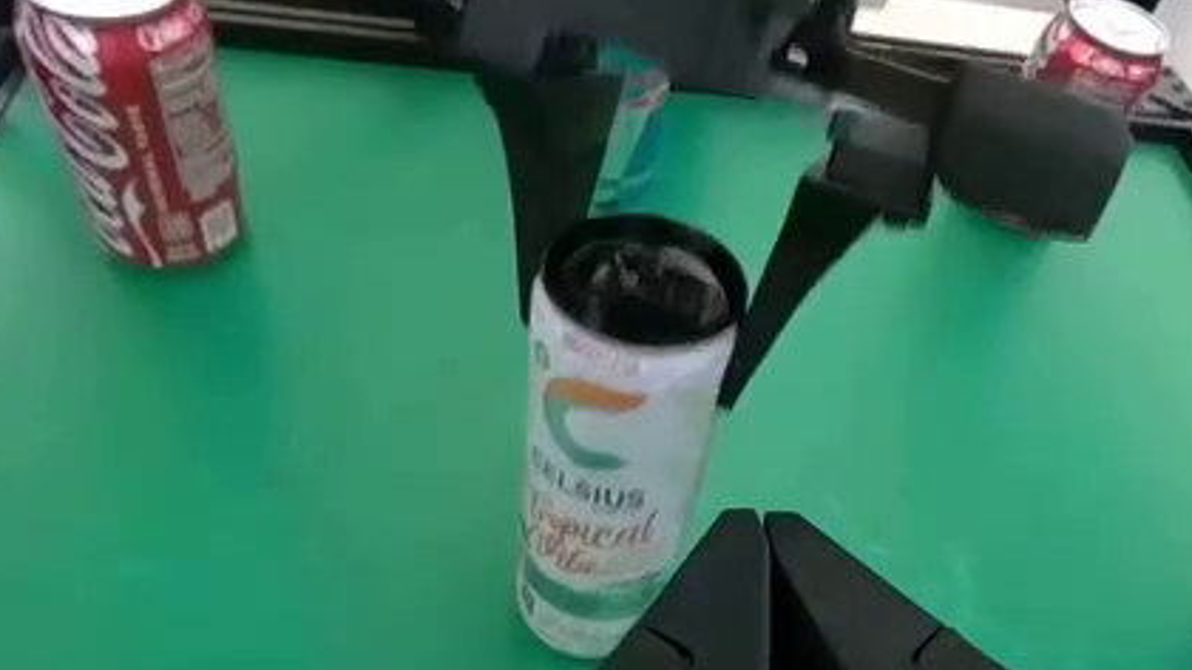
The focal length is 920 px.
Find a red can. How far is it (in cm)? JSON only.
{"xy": [1102, 46], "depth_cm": 46.4}
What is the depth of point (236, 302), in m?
0.41
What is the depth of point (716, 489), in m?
0.39
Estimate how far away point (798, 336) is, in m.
0.46
